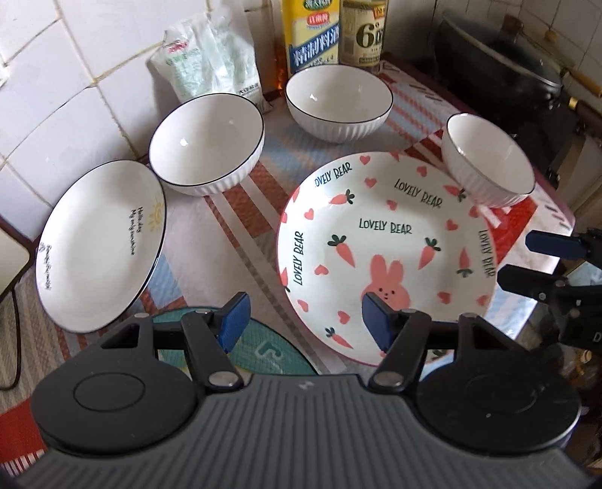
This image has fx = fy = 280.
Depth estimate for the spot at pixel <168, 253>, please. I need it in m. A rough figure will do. 0.26 metres
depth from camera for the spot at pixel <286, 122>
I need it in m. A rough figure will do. 0.33 metres
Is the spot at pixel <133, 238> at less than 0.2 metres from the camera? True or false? False
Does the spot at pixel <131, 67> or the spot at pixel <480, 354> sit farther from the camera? The spot at pixel <131, 67>
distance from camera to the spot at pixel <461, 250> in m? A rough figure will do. 0.24 metres
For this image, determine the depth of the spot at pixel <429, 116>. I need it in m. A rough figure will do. 0.34 metres
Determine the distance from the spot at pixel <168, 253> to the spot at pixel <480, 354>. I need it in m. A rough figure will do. 0.27 metres
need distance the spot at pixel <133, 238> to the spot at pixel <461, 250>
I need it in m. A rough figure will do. 0.33 metres
